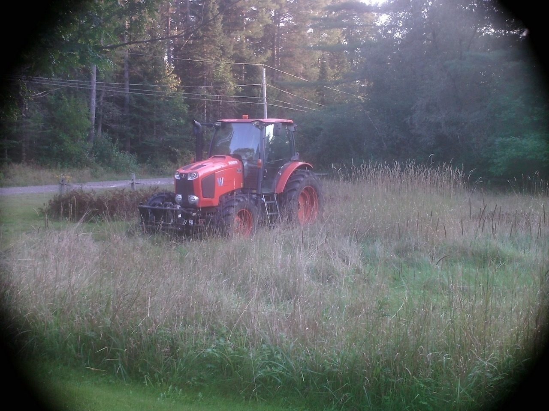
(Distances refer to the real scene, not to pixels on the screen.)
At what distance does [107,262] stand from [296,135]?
2114cm

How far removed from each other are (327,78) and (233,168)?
24463 millimetres

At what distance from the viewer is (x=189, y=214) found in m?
9.13

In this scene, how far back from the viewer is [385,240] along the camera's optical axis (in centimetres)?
887

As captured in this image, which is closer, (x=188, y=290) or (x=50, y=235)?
(x=188, y=290)

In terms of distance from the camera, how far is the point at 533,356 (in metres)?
4.22

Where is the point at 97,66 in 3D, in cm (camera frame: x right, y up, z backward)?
(-268, 211, -739)

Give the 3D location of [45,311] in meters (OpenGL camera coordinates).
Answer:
(-2.41, -1.12, -5.14)

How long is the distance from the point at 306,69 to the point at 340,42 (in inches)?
132

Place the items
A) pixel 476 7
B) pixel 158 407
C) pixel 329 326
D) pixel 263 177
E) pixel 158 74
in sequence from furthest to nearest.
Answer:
1. pixel 158 74
2. pixel 476 7
3. pixel 263 177
4. pixel 329 326
5. pixel 158 407

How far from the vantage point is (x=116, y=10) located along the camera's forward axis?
7492 mm

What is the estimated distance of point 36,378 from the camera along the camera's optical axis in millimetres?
4566

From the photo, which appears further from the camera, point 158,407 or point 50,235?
point 50,235

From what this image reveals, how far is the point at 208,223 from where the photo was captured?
895 cm

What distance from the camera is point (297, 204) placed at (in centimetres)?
1089

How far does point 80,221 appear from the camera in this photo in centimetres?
734

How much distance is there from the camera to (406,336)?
4.35m

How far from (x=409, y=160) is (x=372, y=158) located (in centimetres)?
233

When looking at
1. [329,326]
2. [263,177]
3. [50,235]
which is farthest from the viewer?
[263,177]

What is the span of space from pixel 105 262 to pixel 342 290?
3.01 metres

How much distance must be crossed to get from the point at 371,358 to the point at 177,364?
5.83 feet

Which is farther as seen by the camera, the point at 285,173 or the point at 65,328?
the point at 285,173

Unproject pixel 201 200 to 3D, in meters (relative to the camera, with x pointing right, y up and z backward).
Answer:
(-1.39, 0.10, -9.34)
